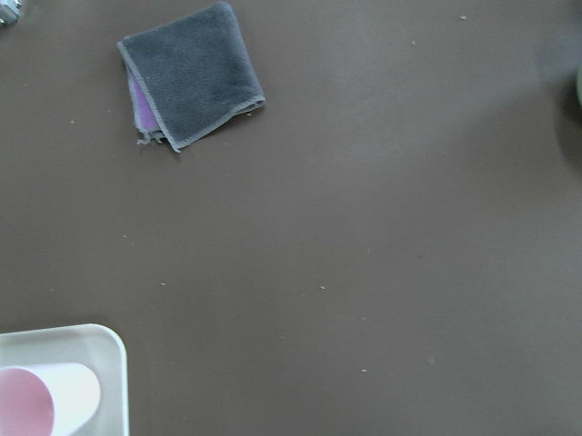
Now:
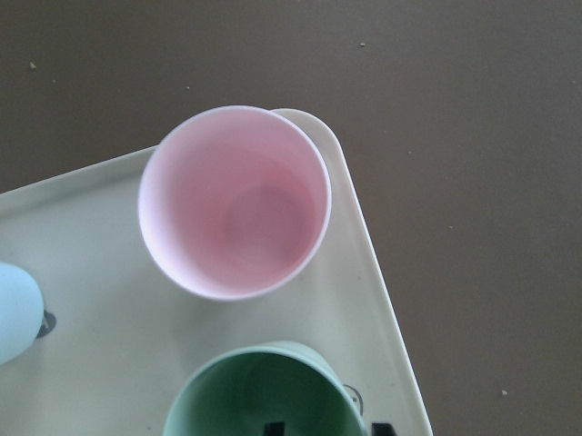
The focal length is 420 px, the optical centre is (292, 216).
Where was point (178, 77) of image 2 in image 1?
[47, 279]
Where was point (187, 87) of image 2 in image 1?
[51, 287]
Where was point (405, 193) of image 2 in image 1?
[163, 388]
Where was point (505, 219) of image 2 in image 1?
[217, 417]
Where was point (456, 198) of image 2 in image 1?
[192, 397]
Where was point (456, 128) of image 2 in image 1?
[204, 351]
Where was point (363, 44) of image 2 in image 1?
[163, 282]
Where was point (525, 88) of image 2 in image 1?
[251, 333]
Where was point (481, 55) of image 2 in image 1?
[231, 305]
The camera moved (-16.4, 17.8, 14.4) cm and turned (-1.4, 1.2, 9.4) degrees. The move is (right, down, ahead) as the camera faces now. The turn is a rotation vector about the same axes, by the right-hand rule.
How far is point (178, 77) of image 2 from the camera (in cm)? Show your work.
Match in image 1: (47, 279)
Lens distortion: small
Corrected for the turn = (47, 279) rotated by (1.4, -1.2, -9.4) degrees = (49, 309)
Disparity in y = 309 - 77 = 232 px
Pixels from centre = 309 - 216 = 93 px
Depth = (focal length × move down - pixels from centre × move ahead) / disparity = (420 × 17.8 - 93 × 14.4) / 232 = (7476 - 1339.2) / 232 = 6136.8 / 232 = 26.5 cm
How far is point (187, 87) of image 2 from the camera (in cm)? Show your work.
Match in image 1: (51, 287)
Lens distortion: small
Corrected for the turn = (51, 287) rotated by (1.4, -1.2, -9.4) degrees = (55, 317)
Disparity in y = 317 - 87 = 230 px
Pixels from centre = 317 - 216 = 101 px
Depth = (focal length × move down - pixels from centre × move ahead) / disparity = (420 × 17.8 - 101 × 14.4) / 230 = (7476 - 1454.4) / 230 = 6021.6 / 230 = 26.2 cm
